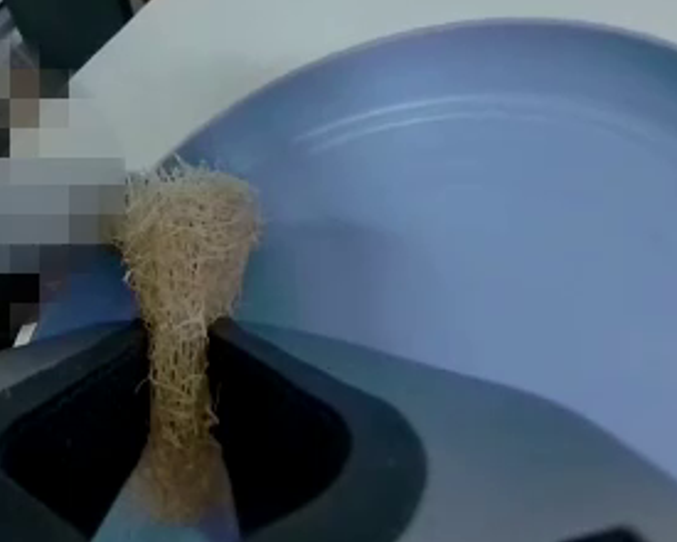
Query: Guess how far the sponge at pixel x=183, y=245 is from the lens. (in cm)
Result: About 9.8 centimeters
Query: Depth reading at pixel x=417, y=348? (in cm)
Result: About 11.8 centimeters
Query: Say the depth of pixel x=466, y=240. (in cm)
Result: About 12.3 centimeters
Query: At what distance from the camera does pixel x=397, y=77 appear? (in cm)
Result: About 12.2 centimeters
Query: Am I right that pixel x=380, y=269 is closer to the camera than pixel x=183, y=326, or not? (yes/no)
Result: No
